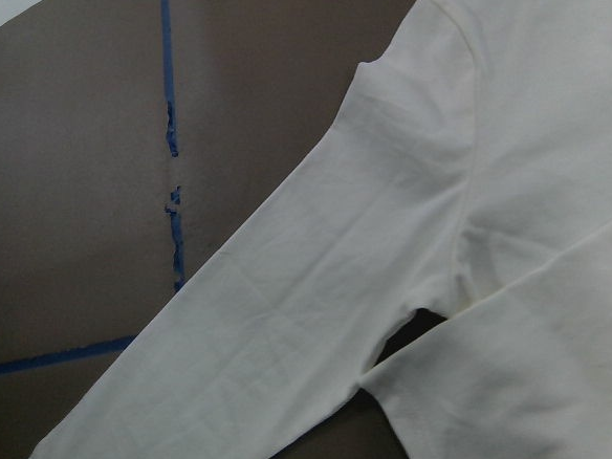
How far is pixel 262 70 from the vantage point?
1.261 ft

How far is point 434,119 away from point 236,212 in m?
0.156

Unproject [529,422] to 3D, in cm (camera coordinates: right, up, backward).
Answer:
(11.5, -9.9, -24.7)

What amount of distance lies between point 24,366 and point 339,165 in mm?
332

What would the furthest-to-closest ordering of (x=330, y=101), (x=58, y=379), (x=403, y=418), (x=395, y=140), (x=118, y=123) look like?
(x=118, y=123) > (x=58, y=379) > (x=330, y=101) > (x=395, y=140) > (x=403, y=418)

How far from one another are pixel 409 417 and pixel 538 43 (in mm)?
235

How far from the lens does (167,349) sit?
14.29 inches

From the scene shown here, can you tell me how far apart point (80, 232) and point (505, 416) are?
36.9cm

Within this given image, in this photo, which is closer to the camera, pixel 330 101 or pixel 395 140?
pixel 395 140

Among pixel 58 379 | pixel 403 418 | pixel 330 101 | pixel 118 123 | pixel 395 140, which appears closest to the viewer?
pixel 403 418

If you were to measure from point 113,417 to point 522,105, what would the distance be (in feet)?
1.187

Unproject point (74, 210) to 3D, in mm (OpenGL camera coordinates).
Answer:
(-212, 18, -445)

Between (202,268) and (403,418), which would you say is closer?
(403,418)

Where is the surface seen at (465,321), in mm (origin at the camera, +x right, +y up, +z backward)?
(89, -51, -271)

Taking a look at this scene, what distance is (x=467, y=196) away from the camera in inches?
11.45

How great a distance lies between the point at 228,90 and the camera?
39.5 cm

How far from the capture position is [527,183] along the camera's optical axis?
27.6 centimetres

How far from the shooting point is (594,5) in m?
0.285

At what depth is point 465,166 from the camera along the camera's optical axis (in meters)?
0.296

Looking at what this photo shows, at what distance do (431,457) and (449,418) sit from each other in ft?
0.077

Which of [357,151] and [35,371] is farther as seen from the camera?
[35,371]

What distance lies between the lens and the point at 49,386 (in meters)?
0.408

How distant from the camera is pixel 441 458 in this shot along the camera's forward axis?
26.1 cm
